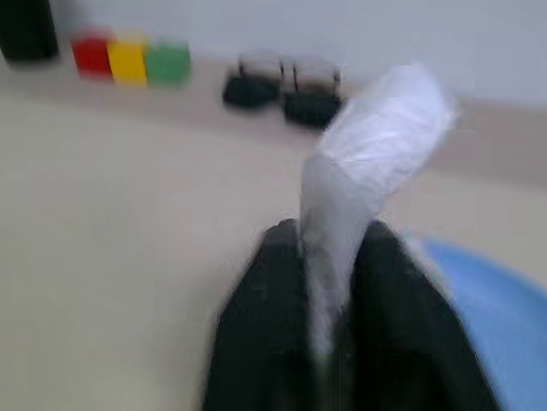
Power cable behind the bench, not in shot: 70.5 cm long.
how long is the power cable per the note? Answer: 70.5 cm
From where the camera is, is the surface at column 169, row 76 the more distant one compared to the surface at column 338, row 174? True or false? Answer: true
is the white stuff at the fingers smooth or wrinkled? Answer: It's wrinkled.
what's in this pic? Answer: A dark two-fingered gripper has a wrinkled piece of thin white material between its fingers over a pale surface, with a blue rounded object on the right and red, yellow and green blocks at the back.
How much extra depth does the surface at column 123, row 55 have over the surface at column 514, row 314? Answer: around 0.249 metres
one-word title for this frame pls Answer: Grasp
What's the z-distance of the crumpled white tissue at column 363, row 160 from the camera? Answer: around 0.073 metres
